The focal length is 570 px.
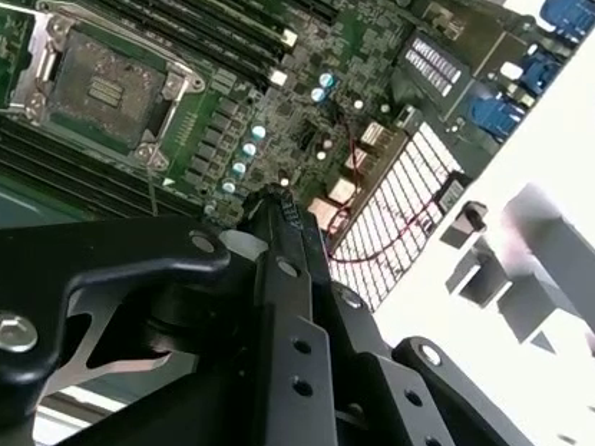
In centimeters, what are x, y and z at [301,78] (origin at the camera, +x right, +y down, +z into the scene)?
(0.2, -8.4, 33.9)

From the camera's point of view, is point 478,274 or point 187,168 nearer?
point 187,168

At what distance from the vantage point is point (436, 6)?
0.285 meters

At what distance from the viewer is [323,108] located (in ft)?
1.141

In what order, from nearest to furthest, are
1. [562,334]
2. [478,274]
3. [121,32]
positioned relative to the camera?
[121,32]
[478,274]
[562,334]

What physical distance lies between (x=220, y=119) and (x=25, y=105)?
0.385ft

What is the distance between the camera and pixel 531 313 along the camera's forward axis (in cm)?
41.4

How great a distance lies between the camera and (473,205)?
0.214 metres

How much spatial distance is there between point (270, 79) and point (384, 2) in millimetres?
74

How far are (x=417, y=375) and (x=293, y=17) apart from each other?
0.855 ft

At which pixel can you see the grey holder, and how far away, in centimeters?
(581, 271), 37.0 centimeters

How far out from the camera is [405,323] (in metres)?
0.237

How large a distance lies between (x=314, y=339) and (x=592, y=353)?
445 millimetres

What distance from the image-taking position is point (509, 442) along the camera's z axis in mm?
101

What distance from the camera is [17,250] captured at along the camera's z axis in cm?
8.5

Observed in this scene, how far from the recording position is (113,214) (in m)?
0.373

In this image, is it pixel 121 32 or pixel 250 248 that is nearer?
pixel 250 248

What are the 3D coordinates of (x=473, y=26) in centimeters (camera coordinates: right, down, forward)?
(7.4, -8.3, 25.6)
